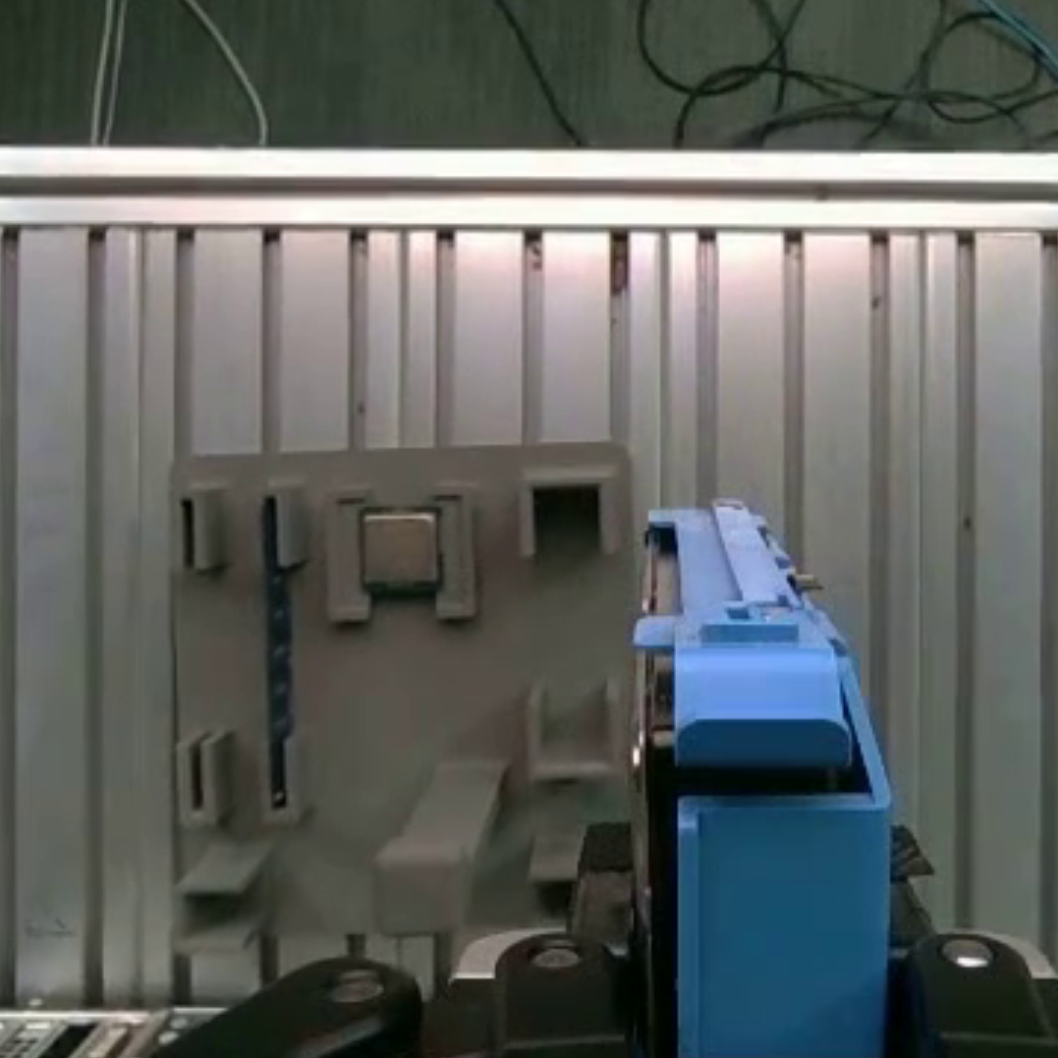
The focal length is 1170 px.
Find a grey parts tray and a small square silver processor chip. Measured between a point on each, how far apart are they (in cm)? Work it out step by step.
Grey parts tray: at (408, 620), depth ~ 52.5 cm
Small square silver processor chip: at (399, 537), depth ~ 51.4 cm
Difference in the image plane ~ 3.8 cm
Depth difference = 52.5 - 51.4 = 1.1 cm
Total distance = sqrt(difference in the image plane**2 + depth difference**2) = sqrt(3.8**2 + 1.1**2) = 4.0 cm
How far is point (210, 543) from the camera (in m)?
0.512
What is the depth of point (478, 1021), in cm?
10.8
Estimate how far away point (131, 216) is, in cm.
53.3
